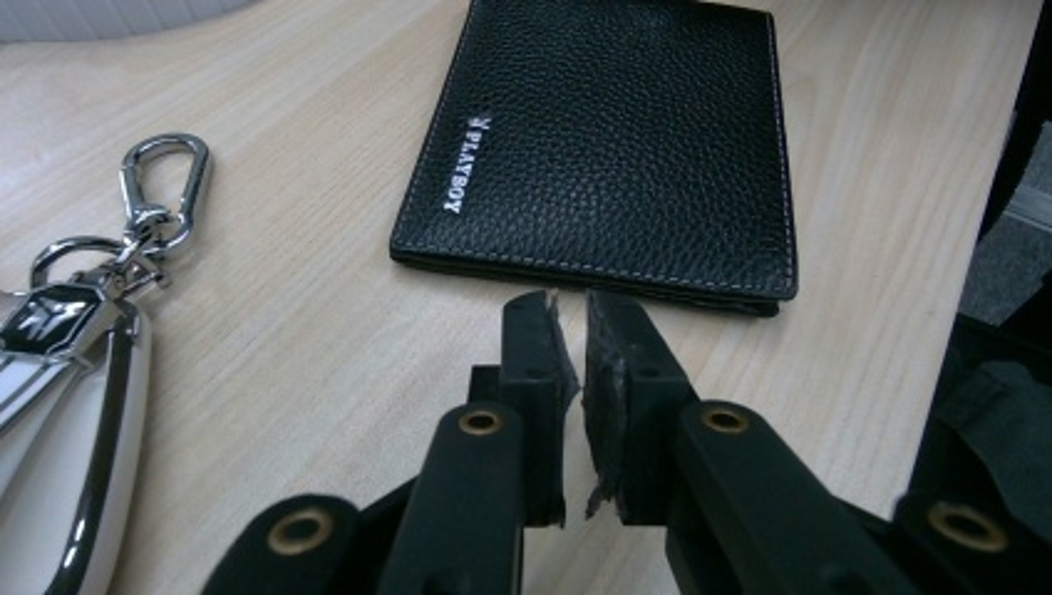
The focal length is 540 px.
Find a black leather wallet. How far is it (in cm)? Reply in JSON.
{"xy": [601, 177], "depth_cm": 14.2}
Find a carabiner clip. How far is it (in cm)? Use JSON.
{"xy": [152, 216], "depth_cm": 13.6}
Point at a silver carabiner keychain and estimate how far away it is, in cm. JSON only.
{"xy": [75, 328], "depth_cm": 10.5}
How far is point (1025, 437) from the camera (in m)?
0.20
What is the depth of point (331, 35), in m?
0.19
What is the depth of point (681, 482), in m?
0.07
